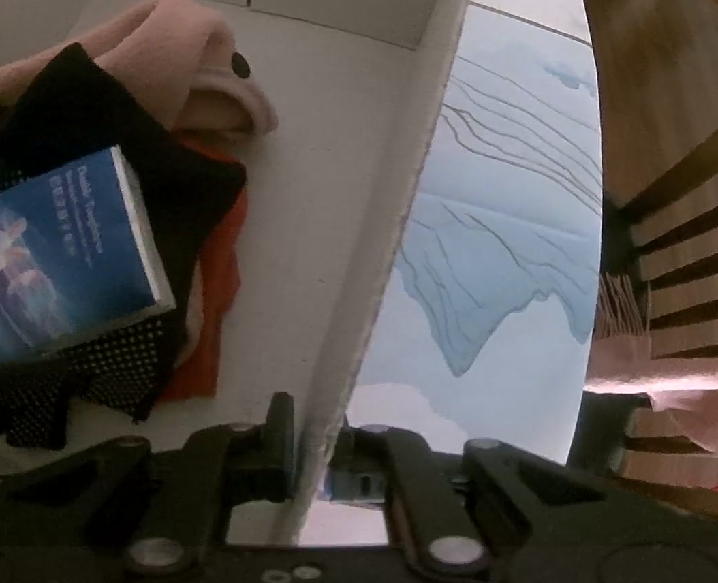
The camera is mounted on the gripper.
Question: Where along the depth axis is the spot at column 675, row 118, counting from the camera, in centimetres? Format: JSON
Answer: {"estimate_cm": 123.7}

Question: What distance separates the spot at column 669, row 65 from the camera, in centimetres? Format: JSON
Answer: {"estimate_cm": 130.6}

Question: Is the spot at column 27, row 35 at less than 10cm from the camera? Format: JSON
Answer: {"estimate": false}

